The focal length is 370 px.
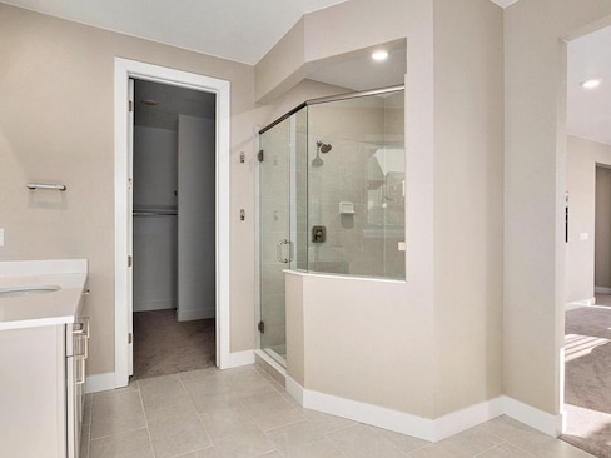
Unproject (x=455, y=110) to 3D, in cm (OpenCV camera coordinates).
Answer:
(91, -71, 218)

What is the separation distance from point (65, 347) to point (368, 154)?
7.52 ft

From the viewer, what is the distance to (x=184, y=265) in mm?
5416

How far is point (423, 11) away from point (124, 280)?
9.20 feet

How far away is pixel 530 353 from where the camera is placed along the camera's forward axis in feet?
7.23

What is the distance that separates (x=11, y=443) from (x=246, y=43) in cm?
292

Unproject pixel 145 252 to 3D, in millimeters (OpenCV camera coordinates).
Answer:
(-2456, 368, 5804)

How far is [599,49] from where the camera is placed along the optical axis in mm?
2998

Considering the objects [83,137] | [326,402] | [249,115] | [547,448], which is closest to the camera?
[547,448]

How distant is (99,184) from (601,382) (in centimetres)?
422

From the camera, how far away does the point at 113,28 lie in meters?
2.92

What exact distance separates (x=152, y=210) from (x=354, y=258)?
165 inches

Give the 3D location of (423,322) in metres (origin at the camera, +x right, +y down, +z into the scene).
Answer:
(0.69, 0.55, 2.09)

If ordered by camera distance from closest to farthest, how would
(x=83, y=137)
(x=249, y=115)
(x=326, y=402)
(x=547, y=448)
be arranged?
1. (x=547, y=448)
2. (x=326, y=402)
3. (x=83, y=137)
4. (x=249, y=115)

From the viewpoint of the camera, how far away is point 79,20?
111 inches

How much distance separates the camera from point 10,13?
2.67 meters

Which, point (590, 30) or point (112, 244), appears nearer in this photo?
point (590, 30)

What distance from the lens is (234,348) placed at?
3312 millimetres

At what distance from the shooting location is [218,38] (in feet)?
9.84

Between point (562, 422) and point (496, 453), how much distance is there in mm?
527

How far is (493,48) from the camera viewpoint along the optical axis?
2.37 m

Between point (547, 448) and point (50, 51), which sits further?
point (50, 51)

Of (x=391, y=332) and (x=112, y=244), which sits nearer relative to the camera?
(x=391, y=332)
